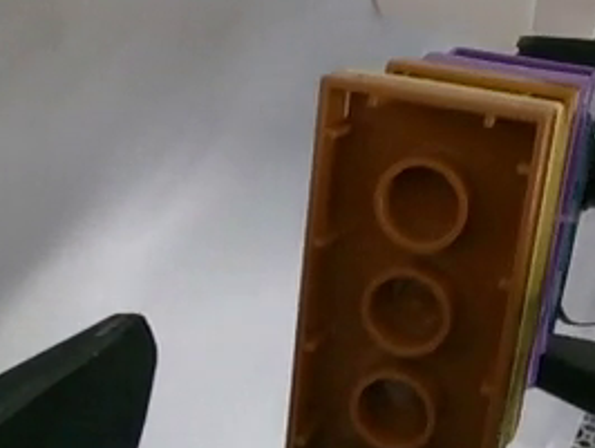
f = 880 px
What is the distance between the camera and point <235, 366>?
28.7 cm.
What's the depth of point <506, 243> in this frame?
11.6 cm.
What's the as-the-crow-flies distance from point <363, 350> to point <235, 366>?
16.5 cm.
